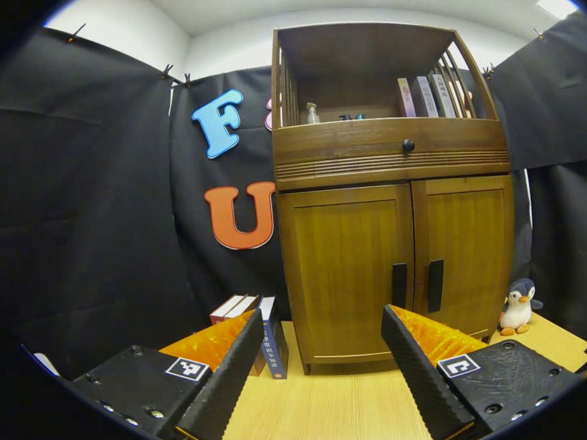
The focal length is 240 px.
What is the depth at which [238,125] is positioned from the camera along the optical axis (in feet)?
3.03

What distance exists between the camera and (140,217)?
76.5 cm

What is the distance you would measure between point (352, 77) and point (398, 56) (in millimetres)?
208

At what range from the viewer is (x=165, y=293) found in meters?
0.81

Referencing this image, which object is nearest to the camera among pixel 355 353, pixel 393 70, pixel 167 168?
pixel 355 353

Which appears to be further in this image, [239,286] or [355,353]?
[239,286]

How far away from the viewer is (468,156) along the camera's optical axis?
379 mm

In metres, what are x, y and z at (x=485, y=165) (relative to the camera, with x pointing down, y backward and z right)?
(-0.130, -0.371, 0.406)

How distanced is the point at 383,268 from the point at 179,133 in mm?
1020

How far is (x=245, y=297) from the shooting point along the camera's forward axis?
626 millimetres

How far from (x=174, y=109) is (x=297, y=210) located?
96.1cm

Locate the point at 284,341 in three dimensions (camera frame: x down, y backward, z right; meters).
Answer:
(0.414, -0.629, -0.039)

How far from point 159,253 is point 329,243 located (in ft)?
2.35

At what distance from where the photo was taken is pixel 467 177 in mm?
391

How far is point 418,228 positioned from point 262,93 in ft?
3.00

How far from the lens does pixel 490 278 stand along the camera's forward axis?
391mm

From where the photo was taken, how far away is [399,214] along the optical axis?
16.67 inches

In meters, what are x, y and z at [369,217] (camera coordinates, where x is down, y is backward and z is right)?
(-0.006, -0.435, 0.145)

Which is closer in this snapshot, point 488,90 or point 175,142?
point 488,90

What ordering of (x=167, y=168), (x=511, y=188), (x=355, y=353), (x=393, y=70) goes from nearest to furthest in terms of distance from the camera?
(x=511, y=188) → (x=355, y=353) → (x=393, y=70) → (x=167, y=168)

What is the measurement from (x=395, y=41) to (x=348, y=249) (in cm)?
70.7

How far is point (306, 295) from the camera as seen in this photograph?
47.8 cm

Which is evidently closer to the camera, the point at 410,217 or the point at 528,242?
the point at 410,217
